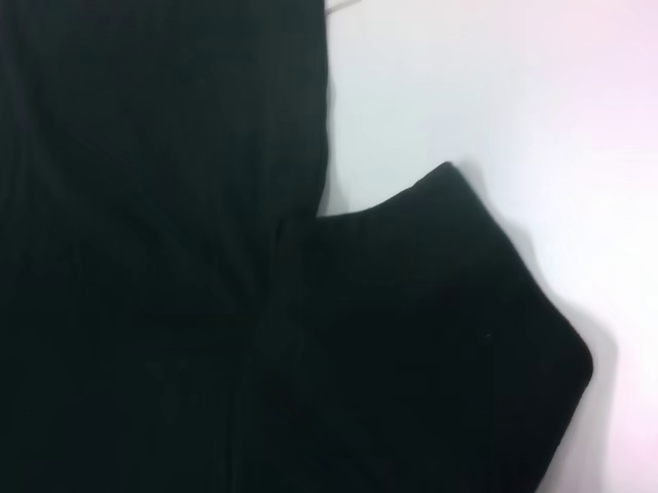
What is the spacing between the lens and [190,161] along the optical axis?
368 mm

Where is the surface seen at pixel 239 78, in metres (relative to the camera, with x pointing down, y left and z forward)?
(-0.104, 0.058, 0.380)

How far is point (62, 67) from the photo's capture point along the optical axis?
49.0cm

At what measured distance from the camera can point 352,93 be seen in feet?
1.075

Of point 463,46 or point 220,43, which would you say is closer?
point 463,46

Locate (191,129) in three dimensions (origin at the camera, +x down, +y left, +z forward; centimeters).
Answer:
(-7.3, 8.7, 38.1)

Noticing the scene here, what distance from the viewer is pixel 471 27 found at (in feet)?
1.017

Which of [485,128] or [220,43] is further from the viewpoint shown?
[220,43]

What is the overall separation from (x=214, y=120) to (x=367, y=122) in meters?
0.108

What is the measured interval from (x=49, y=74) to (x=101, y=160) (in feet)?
0.432

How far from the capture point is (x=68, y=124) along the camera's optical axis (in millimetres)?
448

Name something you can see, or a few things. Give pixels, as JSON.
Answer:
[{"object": "sleeve", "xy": [442, 329]}]

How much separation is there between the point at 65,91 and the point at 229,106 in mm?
173

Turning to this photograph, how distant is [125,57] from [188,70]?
0.074 metres

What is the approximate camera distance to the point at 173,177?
370 mm

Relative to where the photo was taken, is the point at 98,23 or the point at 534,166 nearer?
the point at 534,166

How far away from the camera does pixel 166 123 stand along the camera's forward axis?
396 mm

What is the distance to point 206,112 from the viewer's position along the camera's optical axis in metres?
0.381
